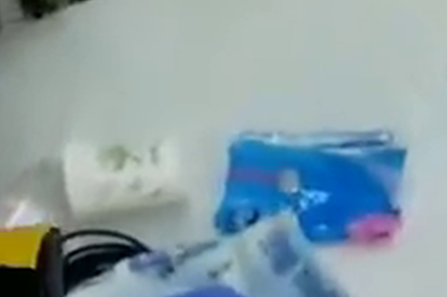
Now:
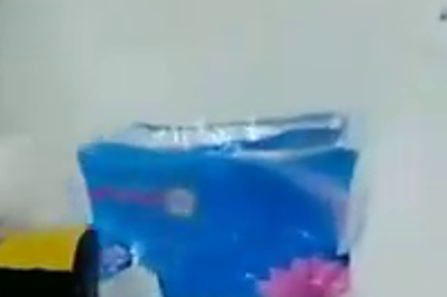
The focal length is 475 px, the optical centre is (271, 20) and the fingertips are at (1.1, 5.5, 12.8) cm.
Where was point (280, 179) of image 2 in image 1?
[358, 167]
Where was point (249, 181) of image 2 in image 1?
[337, 168]
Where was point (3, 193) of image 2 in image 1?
[167, 173]
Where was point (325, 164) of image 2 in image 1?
[386, 157]
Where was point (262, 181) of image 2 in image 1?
[346, 168]
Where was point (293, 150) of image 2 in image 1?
[366, 149]
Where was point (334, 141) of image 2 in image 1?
[389, 145]
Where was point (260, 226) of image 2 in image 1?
[344, 196]
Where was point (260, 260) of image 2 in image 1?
[343, 219]
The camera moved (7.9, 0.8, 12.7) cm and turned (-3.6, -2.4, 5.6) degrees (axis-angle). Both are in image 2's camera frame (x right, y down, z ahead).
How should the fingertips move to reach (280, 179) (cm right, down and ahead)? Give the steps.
In image 1: (358, 167)
Lens distortion: small
Without the rotation = (358, 167) rotated by (3.6, 2.4, -5.6) degrees = (390, 126)
Shift in x = 390 - 280 = 110 px
Pixels from centre = 390 - 271 = 119 px
Depth = (focal length * move right - pixels from centre * move ahead) / shift = (475 * 7.9 - 119 * 12.7) / 110 = (3752.5 - 1511.3) / 110 = 2241.2 / 110 = 20.4 cm
Right of the camera: about 0.4 cm
Down from the camera: about 7.2 cm
From the fingertips = (right, down, depth) - fingertips = (0.4, 7.2, 20.4) - (1.1, 5.5, 12.8) = (-0.7, 1.7, 7.6) cm
Between the fingers? no
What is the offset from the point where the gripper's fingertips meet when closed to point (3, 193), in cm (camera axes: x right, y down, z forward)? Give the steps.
In image 1: (167, 173)
Lens distortion: too large to triangulate
Depth: about 18.8 cm
Right of the camera: about -12.7 cm
Down from the camera: about 8.2 cm
From the fingertips = (right, down, depth) - fingertips = (-12.7, 8.2, 18.8) - (1.1, 5.5, 12.8) = (-13.8, 2.7, 6.0) cm
Between the fingers? no
